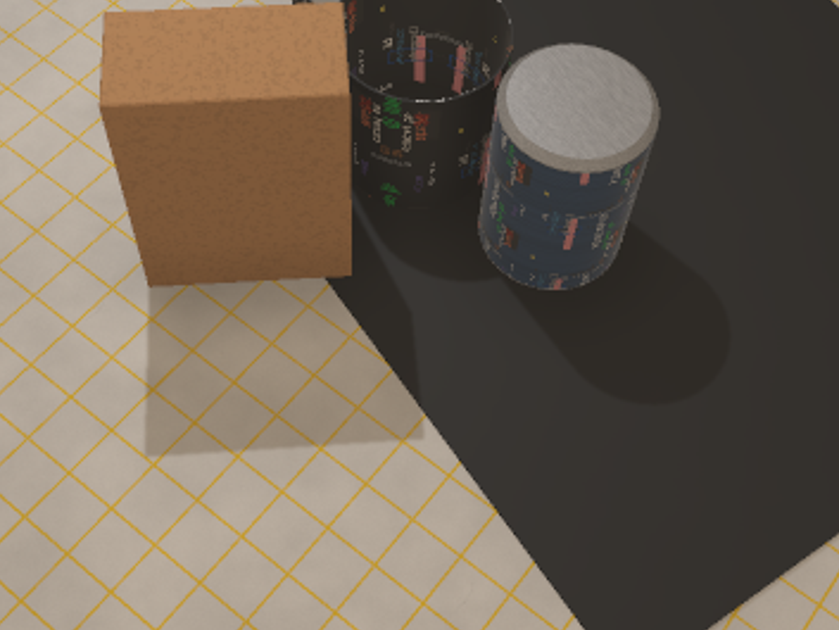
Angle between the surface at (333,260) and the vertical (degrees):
0
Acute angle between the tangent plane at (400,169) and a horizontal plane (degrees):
89
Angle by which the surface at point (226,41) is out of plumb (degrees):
90
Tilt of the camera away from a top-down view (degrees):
30
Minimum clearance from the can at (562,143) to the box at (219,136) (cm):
7
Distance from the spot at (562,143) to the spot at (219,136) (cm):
15
